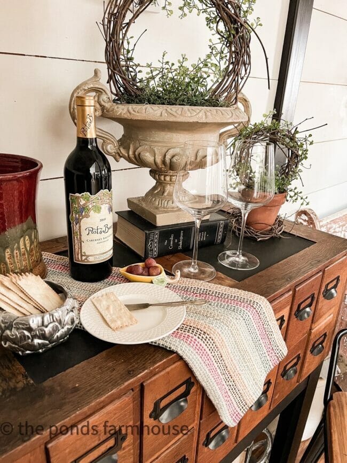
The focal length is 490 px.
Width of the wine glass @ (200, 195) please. 9.6 centimetres.
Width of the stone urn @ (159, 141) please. 29.9 centimetres.
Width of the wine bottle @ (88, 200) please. 7.2 centimetres.
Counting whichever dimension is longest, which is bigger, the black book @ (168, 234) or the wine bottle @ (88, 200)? The wine bottle.
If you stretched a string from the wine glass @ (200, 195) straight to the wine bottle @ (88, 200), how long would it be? 20.9 centimetres.
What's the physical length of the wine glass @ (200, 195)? 24.4 centimetres.
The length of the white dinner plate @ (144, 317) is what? 16.1 centimetres.
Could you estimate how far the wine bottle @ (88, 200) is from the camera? 77.9 centimetres.
